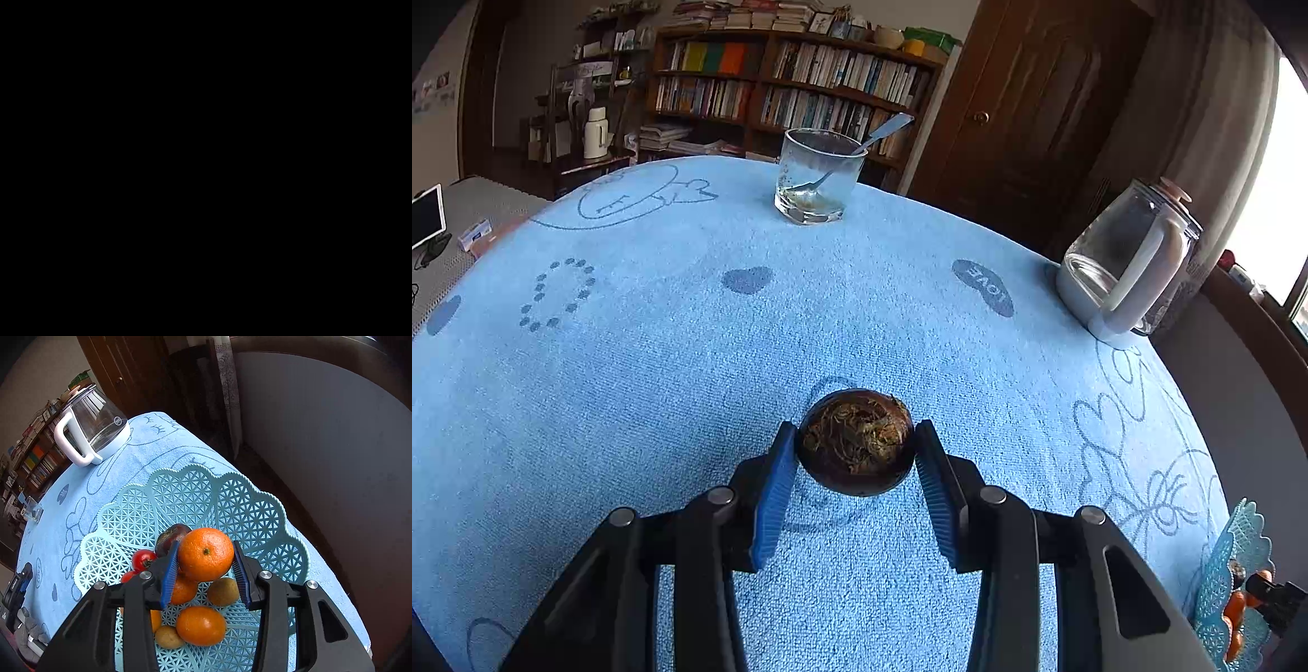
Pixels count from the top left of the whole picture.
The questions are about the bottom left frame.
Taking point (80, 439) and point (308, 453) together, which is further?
point (308, 453)

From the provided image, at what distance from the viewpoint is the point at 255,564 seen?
8.6 centimetres

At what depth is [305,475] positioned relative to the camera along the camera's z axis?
2.090 ft

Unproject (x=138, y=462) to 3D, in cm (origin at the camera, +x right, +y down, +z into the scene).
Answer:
(-12.1, -8.0, 26.9)

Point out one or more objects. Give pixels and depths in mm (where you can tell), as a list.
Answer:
- light blue lattice fruit basket [247,506]: 134 mm
- grey wall [334,452]: 397 mm
- dark purple fruit [170,536]

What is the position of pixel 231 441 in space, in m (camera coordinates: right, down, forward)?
(0.192, -0.450, 1.041)

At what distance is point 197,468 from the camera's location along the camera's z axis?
14.9cm

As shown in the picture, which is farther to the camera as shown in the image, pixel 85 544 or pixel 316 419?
pixel 316 419

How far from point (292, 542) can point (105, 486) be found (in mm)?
306

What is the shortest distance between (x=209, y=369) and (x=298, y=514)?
3.277ft

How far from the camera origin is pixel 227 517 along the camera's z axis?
151 millimetres

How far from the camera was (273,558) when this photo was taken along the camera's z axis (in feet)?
0.367

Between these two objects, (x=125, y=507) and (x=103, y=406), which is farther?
(x=103, y=406)

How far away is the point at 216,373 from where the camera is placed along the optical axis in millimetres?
671

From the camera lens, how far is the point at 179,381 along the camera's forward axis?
917 millimetres

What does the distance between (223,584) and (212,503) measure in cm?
7.7

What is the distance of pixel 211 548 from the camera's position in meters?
0.096

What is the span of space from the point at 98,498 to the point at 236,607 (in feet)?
0.921
